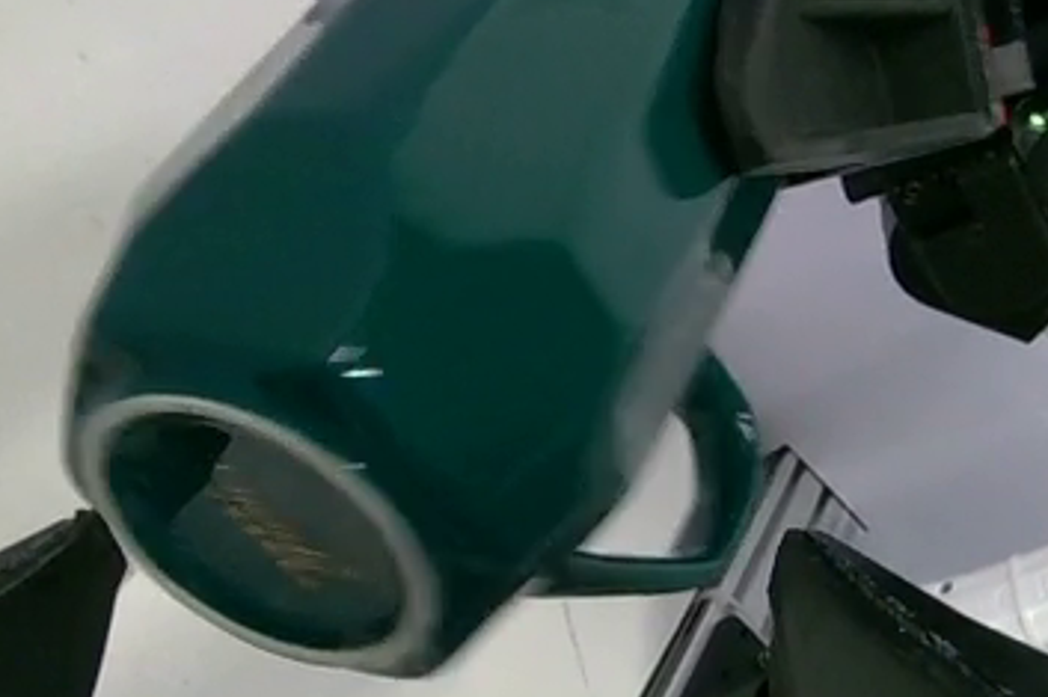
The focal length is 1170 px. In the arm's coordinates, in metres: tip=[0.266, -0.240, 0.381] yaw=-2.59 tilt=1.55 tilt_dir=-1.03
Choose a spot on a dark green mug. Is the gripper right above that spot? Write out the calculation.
Dark green mug: pixel (408, 306)
Where the gripper would land: (439, 548)
Gap right in the picture ≈ -0.023 m
Gap up in the picture ≈ 0.006 m
Picture right, in the arm's axes = (cos(yaw), sin(yaw)) = (cos(-2.59), sin(-2.59)) = (-0.852, -0.524)
Picture up, in the arm's axes = (-sin(yaw), cos(yaw)) = (0.524, -0.852)
Move = gap right · picture right + gap up · picture up = -0.023 · (-0.852, -0.524) + 0.006 · (0.524, -0.852) = (0.023, 0.007) m
New position = tip + move = (0.266, -0.240) + (0.023, 0.007) = (0.289, -0.233) m
Distance to move = √(0.023² + 0.007²) = 0.024 m
Lined up (within 0.02 m)? 0.024 ≥ 0.02, so no
